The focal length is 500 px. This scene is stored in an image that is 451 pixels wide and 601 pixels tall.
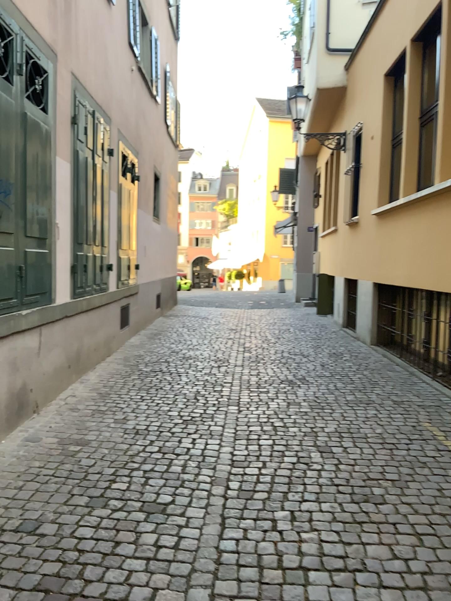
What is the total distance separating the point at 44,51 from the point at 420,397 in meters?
4.50

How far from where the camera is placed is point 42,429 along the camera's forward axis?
378cm

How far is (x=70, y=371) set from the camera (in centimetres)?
489

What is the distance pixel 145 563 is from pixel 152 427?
5.70 ft

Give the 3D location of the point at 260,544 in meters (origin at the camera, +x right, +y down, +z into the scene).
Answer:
(0.17, 1.17, 2.34)

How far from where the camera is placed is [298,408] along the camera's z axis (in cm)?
439

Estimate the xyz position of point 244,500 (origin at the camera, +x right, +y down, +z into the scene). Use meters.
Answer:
(0.11, 1.14, 2.79)

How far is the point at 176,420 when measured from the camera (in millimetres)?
4090

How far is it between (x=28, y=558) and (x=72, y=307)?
3013mm

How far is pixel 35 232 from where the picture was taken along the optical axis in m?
4.02

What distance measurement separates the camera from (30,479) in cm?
298

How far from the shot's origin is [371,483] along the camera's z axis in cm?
297

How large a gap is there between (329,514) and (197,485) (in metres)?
0.78

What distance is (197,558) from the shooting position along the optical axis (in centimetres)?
224

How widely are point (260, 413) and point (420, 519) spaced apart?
1.87 m

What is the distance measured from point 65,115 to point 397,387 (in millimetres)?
4144

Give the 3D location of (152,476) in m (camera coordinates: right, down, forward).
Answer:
(-0.44, 1.11, 3.07)

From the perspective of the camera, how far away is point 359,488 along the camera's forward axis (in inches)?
115
